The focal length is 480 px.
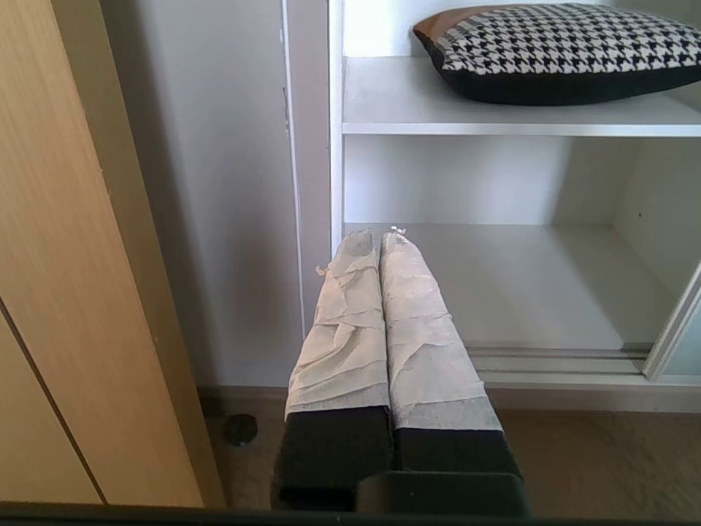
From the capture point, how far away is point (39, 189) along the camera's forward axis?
27.5cm

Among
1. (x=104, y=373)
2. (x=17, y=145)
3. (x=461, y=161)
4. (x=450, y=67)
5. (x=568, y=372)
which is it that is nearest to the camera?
(x=17, y=145)

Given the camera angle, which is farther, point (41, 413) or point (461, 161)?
point (461, 161)

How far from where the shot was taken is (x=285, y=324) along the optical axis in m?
0.785

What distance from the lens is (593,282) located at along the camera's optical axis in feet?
3.753

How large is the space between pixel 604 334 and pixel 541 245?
0.334 metres

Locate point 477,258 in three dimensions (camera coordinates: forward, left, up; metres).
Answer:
(1.221, -0.321, 0.010)

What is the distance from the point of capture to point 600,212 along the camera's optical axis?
4.371 ft

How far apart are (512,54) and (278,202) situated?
0.410 m

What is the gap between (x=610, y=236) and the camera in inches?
51.73

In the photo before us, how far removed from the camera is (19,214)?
0.950ft

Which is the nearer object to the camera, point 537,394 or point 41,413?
point 41,413

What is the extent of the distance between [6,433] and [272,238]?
0.382 m

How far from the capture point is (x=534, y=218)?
134.5 cm

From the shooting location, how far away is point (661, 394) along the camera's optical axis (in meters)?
0.910

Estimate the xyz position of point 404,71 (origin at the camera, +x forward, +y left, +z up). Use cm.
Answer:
(97.1, -10.9, 38.6)

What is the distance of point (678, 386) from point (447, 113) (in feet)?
2.190

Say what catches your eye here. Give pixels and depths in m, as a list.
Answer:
- little black knob (241, 430): 0.884 m
- cushion (578, 51): 0.710 m
